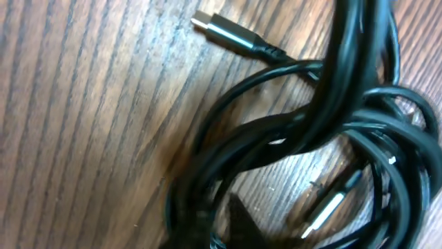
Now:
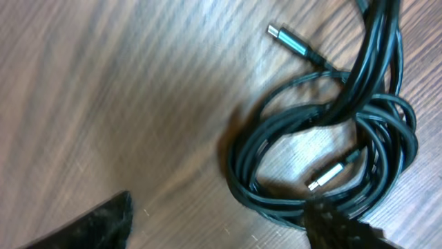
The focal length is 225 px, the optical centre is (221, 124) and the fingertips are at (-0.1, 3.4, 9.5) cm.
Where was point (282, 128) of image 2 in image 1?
[231, 161]
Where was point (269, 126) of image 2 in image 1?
[210, 162]
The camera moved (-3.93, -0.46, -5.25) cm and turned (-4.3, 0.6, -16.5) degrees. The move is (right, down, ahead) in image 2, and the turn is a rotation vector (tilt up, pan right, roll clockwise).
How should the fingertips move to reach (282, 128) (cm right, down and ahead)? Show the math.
Same point in image 1: (231, 161)
Lens distortion: small
Corrected for the turn = (231, 161) rotated by (4.3, -0.6, 16.5) degrees = (220, 145)
Disparity in x = 220 - 282 = -62 px
Pixels from centre = 220 - 221 = -1 px
Depth = (focal length · move right - pixels from centre · move ahead) / disparity = (225 · (-3.93) - (-1) · (-5.25)) / (-62) = (-884.25 - 5.25) / (-62) = -889.5 / (-62) = 14.3 cm
Right of the camera = (x - centre x) · depth / focal length = (282 - 221) · 14.3 / 225 = 3.9 cm
Down from the camera = (y - centre y) · depth / focal length = (128 - 124) · 14.3 / 225 = 0.3 cm
Offset = (right, down, depth) - fingertips = (3.9, 0.3, 14.3) - (-0.1, 3.4, 9.5) = (4.0, -3.1, 4.8) cm
If I closed now, would that point be between the fingertips? no
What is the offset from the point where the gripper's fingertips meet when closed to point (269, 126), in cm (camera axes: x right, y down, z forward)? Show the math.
Same point in image 1: (210, 162)
Lens distortion: small
Corrected for the turn = (210, 162) rotated by (4.3, -0.6, 16.5) degrees = (200, 140)
Disparity in x = 200 - 269 = -69 px
Pixels from centre = 200 - 221 = -21 px
Depth = (focal length · move right - pixels from centre · move ahead) / disparity = (225 · (-3.93) - (-21) · (-5.25)) / (-69) = (-884.25 - 110.25) / (-69) = -994.5 / (-69) = 14.4 cm
Right of the camera = (x - centre x) · depth / focal length = (269 - 221) · 14.4 / 225 = 3.1 cm
Down from the camera = (y - centre y) · depth / focal length = (126 - 124) · 14.4 / 225 = 0.1 cm
Offset = (right, down, depth) - fingertips = (3.1, 0.1, 14.4) - (-0.1, 3.4, 9.5) = (3.2, -3.3, 4.9) cm
If I closed now, would that point be between the fingertips? no
